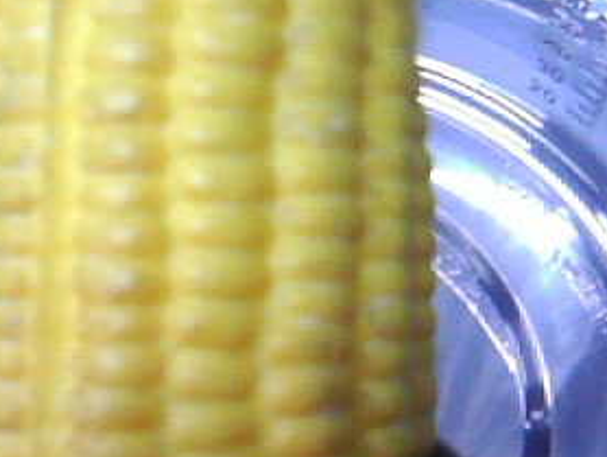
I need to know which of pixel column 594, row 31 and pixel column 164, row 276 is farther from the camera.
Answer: pixel column 594, row 31
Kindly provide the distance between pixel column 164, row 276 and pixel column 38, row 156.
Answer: They're about 0.014 m apart.
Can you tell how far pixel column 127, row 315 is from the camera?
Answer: I'd estimate 0.080 m.
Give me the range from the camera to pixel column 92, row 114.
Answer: Its depth is about 0.083 m.
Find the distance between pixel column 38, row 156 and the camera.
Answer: Somewhere near 0.084 m.
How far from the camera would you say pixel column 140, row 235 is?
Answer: Around 0.081 m.
